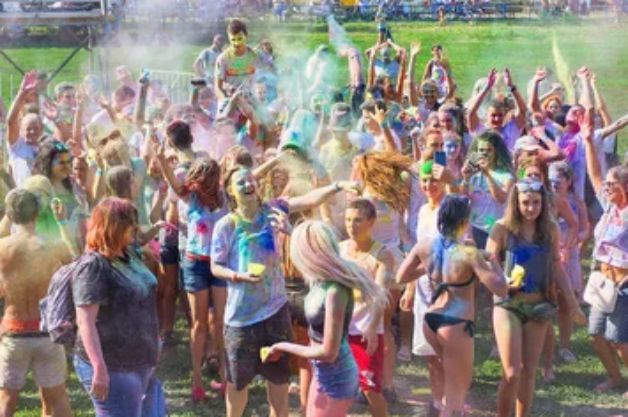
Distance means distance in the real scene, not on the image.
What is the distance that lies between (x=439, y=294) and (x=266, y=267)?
0.86 meters

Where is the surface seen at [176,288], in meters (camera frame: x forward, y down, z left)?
(8.29, 0.53, 0.91)

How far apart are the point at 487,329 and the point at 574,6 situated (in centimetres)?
3021

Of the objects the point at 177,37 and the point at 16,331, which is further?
the point at 177,37

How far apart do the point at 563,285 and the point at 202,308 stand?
2.08m

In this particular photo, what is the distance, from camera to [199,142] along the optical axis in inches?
386

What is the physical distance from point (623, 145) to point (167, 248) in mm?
10166

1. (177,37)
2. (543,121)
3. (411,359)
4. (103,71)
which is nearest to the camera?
(411,359)

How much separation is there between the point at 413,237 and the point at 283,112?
2977 millimetres

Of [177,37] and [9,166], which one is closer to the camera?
[9,166]

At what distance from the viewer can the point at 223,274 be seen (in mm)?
6234

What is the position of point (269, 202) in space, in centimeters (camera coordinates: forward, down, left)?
(659, -3, 23)

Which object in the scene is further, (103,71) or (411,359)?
(103,71)

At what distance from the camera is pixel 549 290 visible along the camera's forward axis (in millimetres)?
6475

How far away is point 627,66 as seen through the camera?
27.1 meters

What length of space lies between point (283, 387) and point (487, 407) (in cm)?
160

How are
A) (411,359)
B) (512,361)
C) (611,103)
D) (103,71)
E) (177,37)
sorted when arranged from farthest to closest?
(177,37), (611,103), (103,71), (411,359), (512,361)

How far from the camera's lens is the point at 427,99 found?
11.4 m

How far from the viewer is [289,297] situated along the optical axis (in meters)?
6.51

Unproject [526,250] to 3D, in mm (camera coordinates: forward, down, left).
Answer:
(6458, 211, -1082)

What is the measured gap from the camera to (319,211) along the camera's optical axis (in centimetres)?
705

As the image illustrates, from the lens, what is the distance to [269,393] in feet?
20.9

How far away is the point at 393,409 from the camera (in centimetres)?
737
